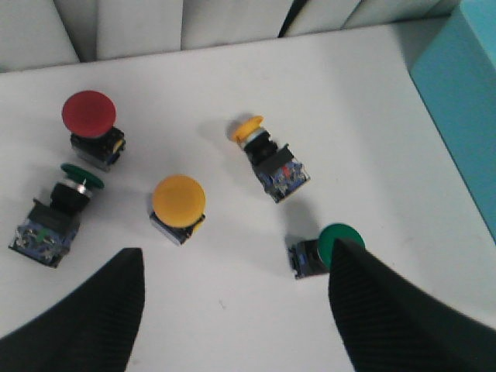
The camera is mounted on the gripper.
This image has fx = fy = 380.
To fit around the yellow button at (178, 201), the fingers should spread 0.038 m.
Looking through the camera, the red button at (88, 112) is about 0.292 m away.
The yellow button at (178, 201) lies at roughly 0.279 m from the camera.
